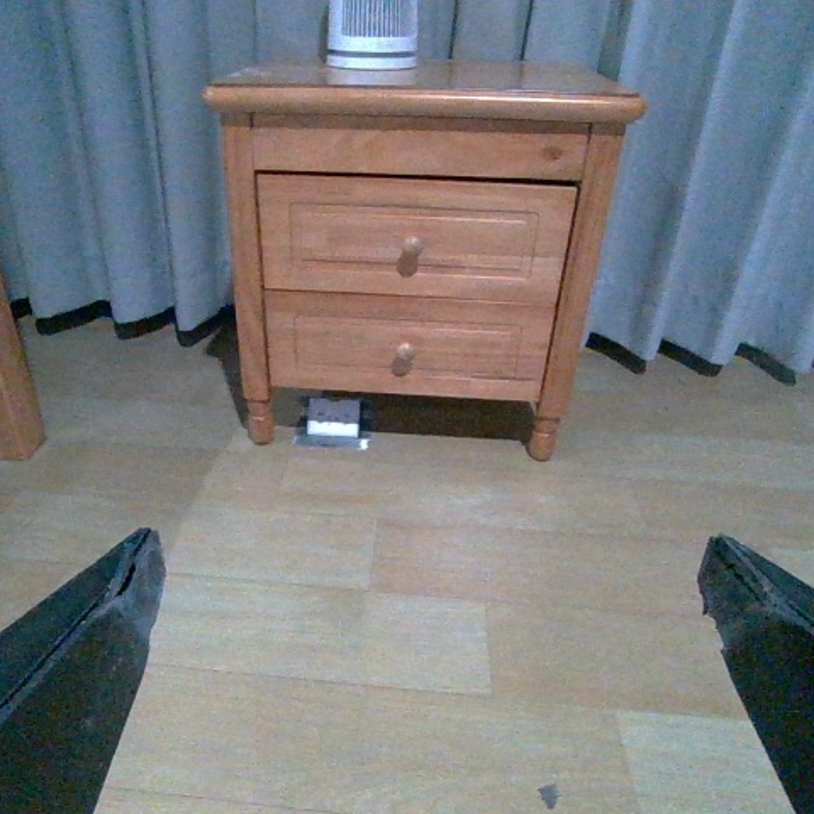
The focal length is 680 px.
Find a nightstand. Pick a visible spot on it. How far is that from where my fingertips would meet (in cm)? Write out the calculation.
Where the fingertips would meet: pixel (428, 559), depth ≈ 10.2 cm
Nightstand: pixel (421, 211), depth ≈ 79.3 cm
Ahead = object depth - fingertip depth = 79.3 - 10.2 = 69.1 cm
Right of the fingertips ≈ 5.2 cm
Down from the fingertips ≈ -26.2 cm
Distance = √(ahead² + right² + down²) = √(69.1² + 5.2² + (-26.2)²) = 74.1 cm
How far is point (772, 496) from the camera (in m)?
0.922
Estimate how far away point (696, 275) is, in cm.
109.5
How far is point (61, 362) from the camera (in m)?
1.248
